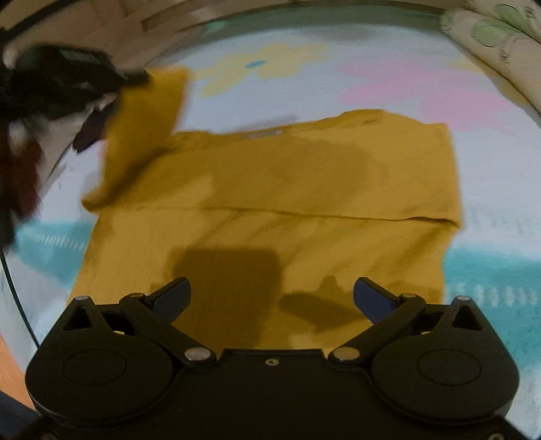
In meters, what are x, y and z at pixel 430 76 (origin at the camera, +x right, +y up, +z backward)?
(0.262, 0.253, -0.313)

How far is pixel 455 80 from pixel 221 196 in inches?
16.88

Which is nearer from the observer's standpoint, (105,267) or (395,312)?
(395,312)

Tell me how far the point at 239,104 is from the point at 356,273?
12.48 inches

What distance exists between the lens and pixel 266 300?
17.4 cm

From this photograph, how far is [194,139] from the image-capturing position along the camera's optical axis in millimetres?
322

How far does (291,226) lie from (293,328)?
8.1 cm

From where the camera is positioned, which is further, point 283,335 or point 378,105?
point 378,105

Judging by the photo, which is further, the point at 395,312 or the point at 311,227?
the point at 311,227

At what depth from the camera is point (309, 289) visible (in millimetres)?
171

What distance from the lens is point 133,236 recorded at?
0.24 metres

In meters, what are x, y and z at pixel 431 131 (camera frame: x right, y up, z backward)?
(0.166, 0.100, -0.219)

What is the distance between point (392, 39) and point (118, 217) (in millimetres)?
672

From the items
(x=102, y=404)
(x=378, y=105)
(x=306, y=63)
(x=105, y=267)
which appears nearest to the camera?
(x=102, y=404)

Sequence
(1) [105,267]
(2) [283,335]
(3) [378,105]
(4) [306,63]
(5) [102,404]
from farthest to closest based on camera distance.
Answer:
1. (4) [306,63]
2. (3) [378,105]
3. (1) [105,267]
4. (2) [283,335]
5. (5) [102,404]

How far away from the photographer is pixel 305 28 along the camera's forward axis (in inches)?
22.57

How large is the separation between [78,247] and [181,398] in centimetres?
32.0

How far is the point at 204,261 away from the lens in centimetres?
20.2

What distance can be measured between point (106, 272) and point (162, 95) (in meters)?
0.18

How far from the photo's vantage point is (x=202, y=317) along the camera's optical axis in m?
0.17

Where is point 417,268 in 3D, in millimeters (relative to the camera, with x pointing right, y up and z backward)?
(101, -31, -157)

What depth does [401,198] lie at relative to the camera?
18.7 cm

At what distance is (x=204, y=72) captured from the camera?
50.4 centimetres
